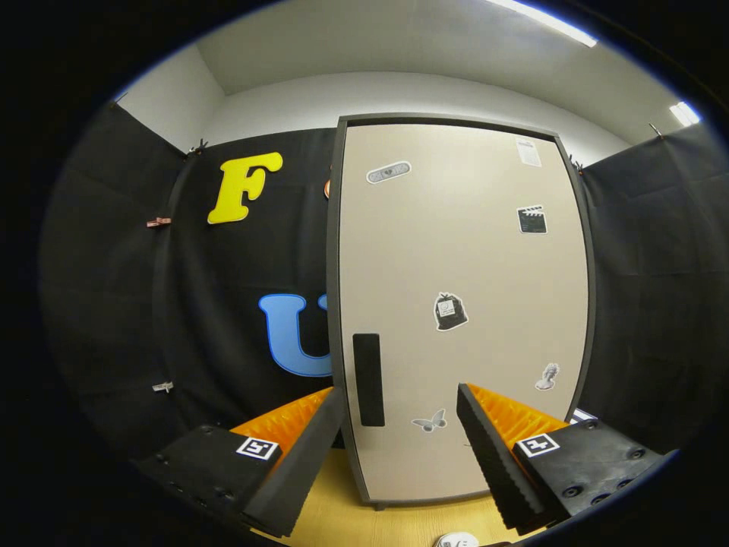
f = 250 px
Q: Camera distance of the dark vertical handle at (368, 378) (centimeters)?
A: Around 25.9 cm.
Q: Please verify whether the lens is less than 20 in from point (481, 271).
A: Yes.
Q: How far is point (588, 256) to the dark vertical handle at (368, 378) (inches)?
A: Around 13.0 in.
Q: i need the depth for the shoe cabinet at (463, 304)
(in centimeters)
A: Around 25.0 cm.
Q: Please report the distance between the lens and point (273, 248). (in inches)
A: Around 28.3 in.
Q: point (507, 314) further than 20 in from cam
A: No.
